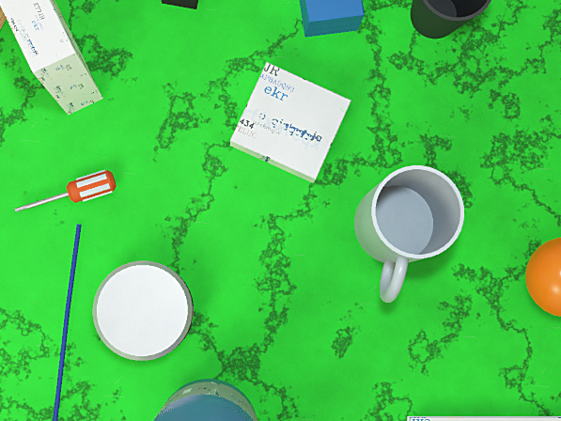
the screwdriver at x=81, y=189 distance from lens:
825 millimeters
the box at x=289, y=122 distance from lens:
833 millimeters
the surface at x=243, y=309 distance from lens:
841 millimeters
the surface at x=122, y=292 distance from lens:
802 millimeters
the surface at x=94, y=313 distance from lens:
802 millimeters
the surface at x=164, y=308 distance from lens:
803 millimeters
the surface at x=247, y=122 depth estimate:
831 millimeters
